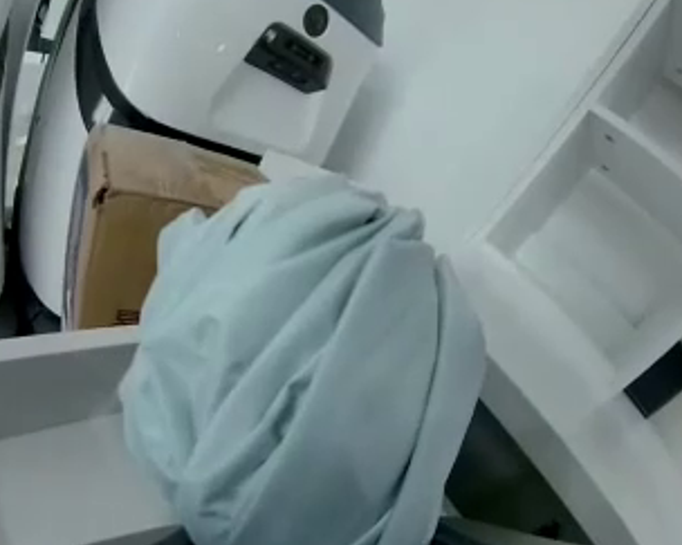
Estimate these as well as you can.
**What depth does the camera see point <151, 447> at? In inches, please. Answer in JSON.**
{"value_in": 2.6}

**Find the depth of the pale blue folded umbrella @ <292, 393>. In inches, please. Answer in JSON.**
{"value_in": 2.4}

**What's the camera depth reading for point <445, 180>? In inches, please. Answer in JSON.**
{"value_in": 29.7}

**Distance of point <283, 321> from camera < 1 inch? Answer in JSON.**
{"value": false}

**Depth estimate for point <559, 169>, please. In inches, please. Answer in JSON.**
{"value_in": 18.6}

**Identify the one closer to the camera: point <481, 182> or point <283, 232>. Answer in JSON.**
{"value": "point <283, 232>"}

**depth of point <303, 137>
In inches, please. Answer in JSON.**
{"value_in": 25.5}

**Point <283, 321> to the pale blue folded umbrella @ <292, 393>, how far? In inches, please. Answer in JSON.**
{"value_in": 0.6}

